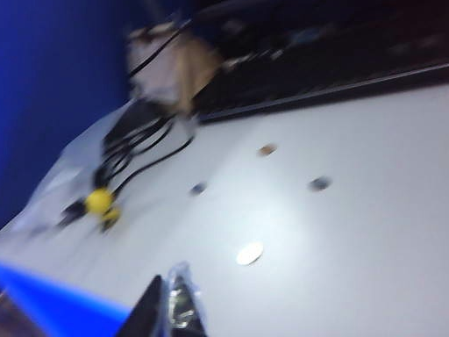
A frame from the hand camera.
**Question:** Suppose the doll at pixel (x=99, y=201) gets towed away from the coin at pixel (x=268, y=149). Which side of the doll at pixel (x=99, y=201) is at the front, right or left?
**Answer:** left

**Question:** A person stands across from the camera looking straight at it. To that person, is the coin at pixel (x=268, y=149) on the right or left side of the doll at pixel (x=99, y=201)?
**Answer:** left

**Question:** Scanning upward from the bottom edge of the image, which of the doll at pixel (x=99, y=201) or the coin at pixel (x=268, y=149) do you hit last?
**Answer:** the coin

